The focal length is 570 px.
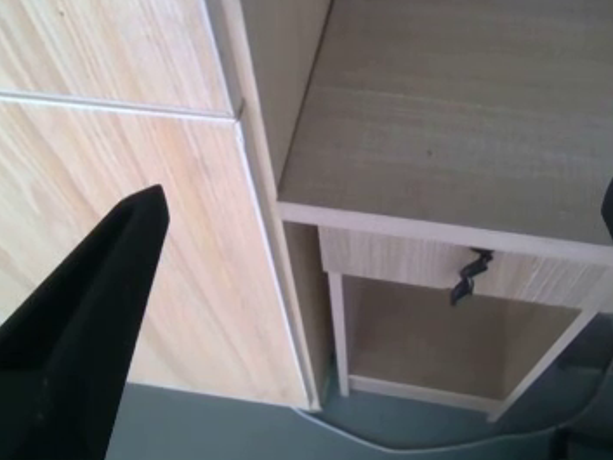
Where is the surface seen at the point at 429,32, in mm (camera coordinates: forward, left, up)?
(547, -116, 188)

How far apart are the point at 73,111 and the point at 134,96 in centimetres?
5.1

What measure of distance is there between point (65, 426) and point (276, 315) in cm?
54.1

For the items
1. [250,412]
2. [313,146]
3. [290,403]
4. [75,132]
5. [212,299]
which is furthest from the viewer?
[250,412]

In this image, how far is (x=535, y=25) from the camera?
546 millimetres

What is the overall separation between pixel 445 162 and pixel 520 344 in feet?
1.57

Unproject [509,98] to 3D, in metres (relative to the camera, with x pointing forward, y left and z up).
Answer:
(0.499, -0.176, 0.114)

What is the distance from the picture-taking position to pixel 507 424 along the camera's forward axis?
1.00m

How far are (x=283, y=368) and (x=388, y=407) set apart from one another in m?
0.33

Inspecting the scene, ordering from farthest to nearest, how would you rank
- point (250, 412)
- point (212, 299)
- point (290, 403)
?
point (250, 412)
point (290, 403)
point (212, 299)

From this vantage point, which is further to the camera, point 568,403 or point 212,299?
point 568,403

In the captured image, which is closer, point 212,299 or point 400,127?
point 400,127

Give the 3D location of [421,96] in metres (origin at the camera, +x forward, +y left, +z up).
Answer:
(0.504, -0.099, 0.116)

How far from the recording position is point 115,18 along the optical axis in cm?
30.8

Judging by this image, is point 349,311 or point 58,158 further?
point 349,311

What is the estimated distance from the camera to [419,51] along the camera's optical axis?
53.3 centimetres

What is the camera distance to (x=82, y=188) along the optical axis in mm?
467

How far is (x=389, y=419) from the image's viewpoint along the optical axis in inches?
40.28

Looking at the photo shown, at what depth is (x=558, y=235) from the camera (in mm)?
425

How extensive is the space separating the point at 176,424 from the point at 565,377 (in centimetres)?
70.4

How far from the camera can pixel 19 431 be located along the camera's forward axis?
7.5 cm

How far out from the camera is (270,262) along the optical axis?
20.58 inches

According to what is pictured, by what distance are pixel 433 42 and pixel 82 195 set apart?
0.34 meters
